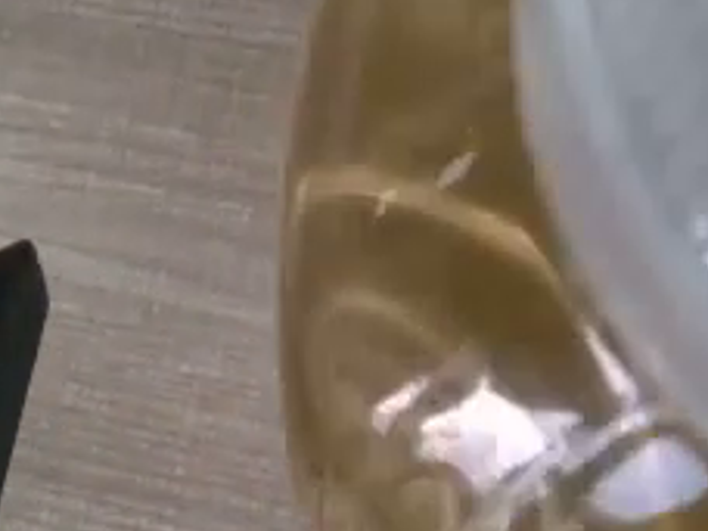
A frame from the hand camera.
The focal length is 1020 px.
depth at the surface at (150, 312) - 19 centimeters
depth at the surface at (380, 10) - 20 centimeters
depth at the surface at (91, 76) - 20 centimeters
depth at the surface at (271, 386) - 19 centimeters
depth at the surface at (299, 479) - 18 centimeters
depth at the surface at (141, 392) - 19 centimeters
